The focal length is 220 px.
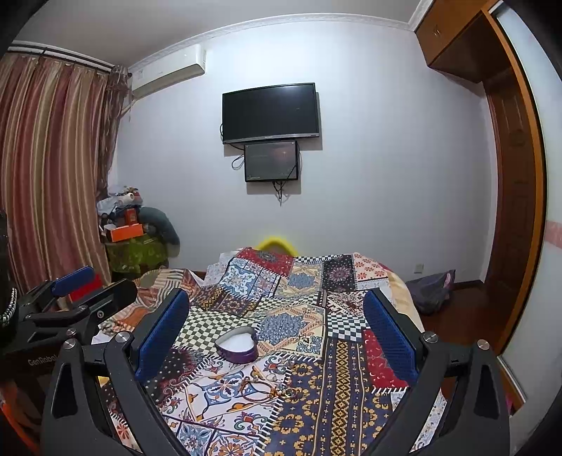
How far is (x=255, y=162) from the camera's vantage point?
1530 mm

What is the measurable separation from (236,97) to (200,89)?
42.0cm

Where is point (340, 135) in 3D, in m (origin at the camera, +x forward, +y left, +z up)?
(1.433, -0.493, 0.712)

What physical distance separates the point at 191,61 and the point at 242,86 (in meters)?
0.560

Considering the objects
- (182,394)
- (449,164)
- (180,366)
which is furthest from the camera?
(449,164)

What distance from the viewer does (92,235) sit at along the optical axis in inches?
55.82

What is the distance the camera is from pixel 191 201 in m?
1.768

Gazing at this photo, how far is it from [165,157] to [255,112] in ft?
3.058

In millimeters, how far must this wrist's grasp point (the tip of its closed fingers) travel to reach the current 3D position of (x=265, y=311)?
565

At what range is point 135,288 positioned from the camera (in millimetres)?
131

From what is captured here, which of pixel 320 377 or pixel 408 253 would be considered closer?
pixel 320 377

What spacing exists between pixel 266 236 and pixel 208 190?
2.008 feet

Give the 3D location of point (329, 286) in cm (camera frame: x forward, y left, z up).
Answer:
(83.2, -22.2, -22.0)

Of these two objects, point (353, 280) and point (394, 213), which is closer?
point (353, 280)

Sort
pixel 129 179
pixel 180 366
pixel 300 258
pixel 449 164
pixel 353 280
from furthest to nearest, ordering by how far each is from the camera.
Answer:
1. pixel 129 179
2. pixel 449 164
3. pixel 300 258
4. pixel 353 280
5. pixel 180 366

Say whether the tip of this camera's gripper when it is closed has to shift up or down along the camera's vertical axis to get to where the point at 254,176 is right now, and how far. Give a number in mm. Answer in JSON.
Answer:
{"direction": "up", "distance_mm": 444}

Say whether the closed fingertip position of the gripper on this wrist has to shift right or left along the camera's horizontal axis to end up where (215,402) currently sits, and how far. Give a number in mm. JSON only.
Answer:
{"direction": "left", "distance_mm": 94}

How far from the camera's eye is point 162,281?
115.7 centimetres

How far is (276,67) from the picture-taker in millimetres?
1384

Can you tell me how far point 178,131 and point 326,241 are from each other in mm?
1588

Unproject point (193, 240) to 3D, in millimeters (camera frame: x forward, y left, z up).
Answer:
(1847, 722, -80)

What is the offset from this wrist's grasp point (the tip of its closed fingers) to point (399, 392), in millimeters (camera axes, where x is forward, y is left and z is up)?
(117, -213, -238)

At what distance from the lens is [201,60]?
139.1cm

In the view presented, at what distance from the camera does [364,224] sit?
1.547 m

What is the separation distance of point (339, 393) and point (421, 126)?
1826 mm

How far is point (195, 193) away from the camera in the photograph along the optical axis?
5.724ft

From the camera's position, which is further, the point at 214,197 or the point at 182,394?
the point at 214,197
